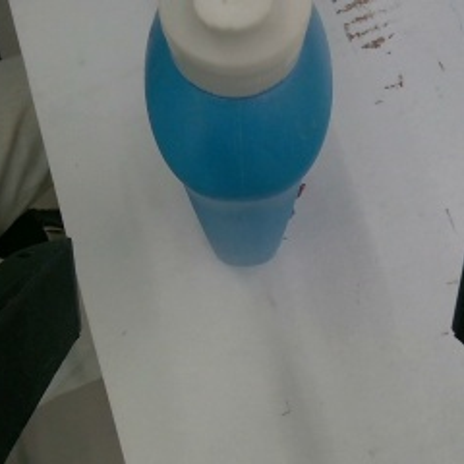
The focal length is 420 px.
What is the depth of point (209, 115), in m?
0.10
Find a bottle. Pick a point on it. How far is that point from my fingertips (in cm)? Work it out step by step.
Where the fingertips would meet: at (260, 256), depth: about 11.2 cm
Bottle: at (238, 55), depth: about 8.1 cm
Forward = object depth - fingertip depth = 8.1 - 11.2 = -3.1 cm
Right of the fingertips: about -0.7 cm
Down from the fingertips: about -4.1 cm
Total distance = sqrt(forward^2 + right^2 + down^2) = sqrt((-3.1)^2 + (-0.7)^2 + (-4.1)^2) = 5.2 cm
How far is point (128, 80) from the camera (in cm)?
29.4
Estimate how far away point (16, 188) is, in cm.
47.3
